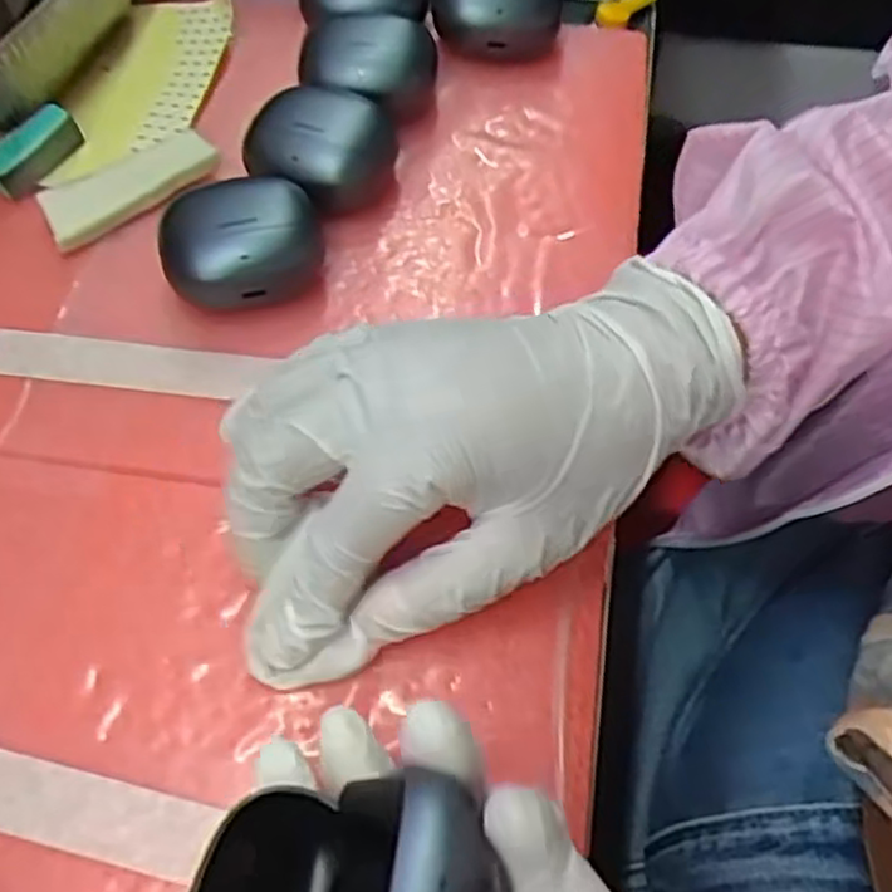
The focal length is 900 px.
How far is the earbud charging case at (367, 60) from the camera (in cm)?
37.3
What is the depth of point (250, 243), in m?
0.305
